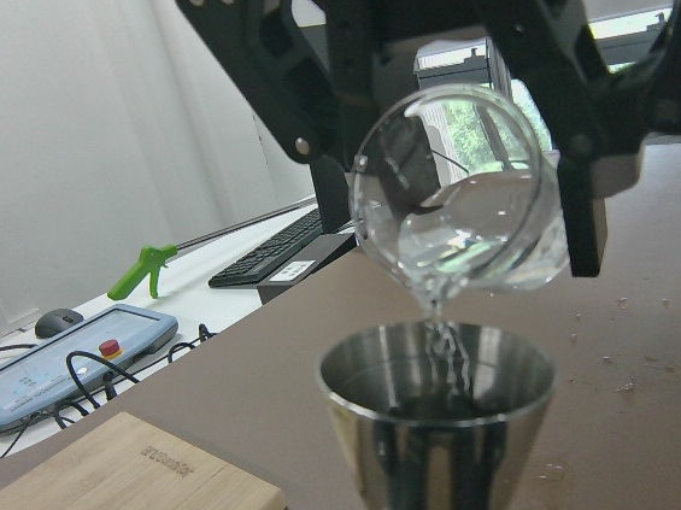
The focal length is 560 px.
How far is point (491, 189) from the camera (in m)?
0.15
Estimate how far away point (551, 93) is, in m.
0.14
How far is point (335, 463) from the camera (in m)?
0.45
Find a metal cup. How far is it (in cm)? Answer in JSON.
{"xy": [438, 467], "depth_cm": 11.3}
